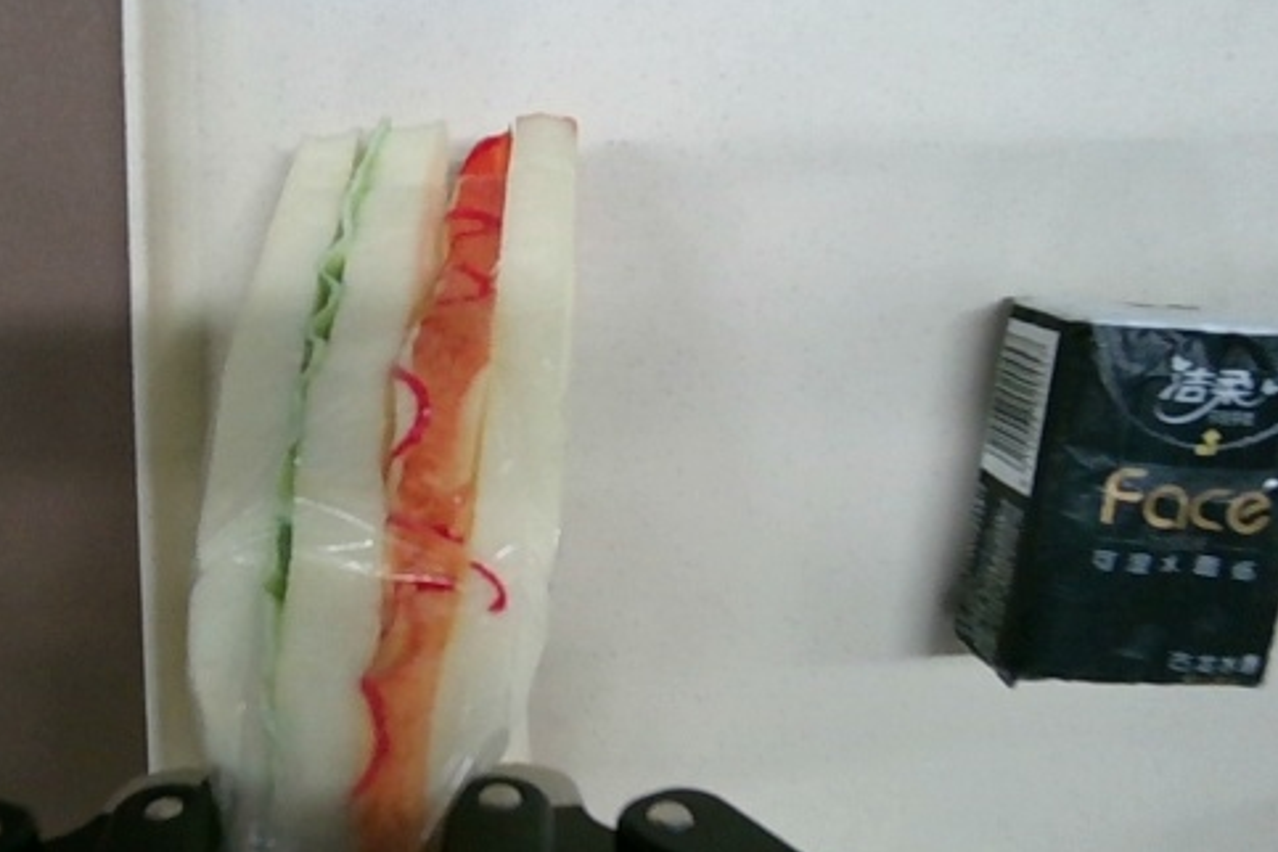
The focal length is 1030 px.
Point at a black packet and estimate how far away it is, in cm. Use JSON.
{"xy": [1154, 435], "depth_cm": 18.7}
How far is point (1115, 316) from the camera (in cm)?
19.0
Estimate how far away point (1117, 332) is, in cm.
18.4
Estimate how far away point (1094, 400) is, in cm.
18.6
